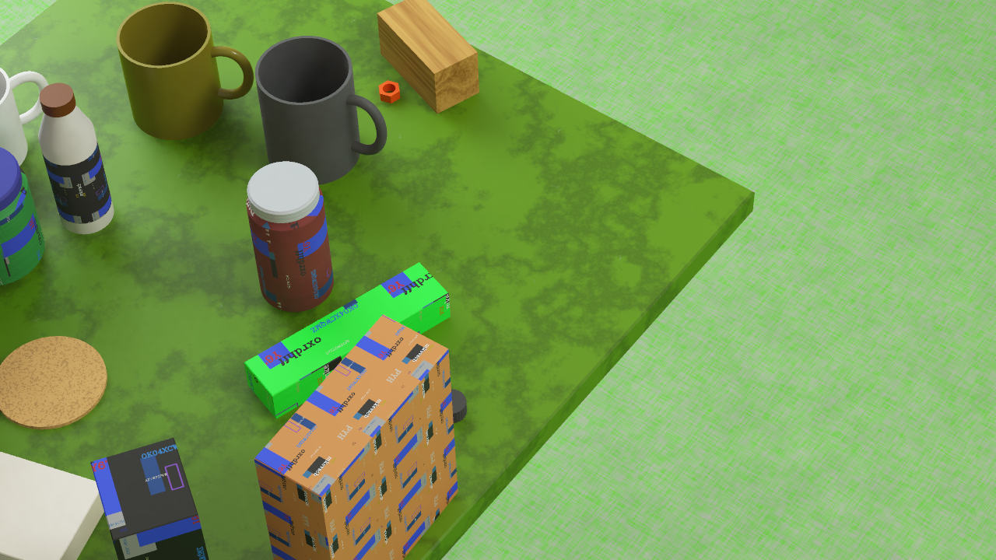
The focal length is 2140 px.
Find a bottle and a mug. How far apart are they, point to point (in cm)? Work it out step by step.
Bottle: pixel (73, 162), depth ≈ 191.2 cm
Mug: pixel (180, 85), depth ≈ 200.7 cm
Difference in the image plane ≈ 11.3 cm
Depth difference = 200.7 - 191.2 = 9.5 cm
Total distance = sqrt(difference in the image plane^2 + depth difference^2) = sqrt(11.3^2 + 9.5^2) = 14.8 cm
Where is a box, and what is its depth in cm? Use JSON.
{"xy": [364, 453], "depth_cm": 159.2}
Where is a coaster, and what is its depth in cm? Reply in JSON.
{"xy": [51, 382], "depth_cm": 187.4}
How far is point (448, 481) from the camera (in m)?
1.766
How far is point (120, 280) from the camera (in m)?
1.951
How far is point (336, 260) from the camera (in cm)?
196.0
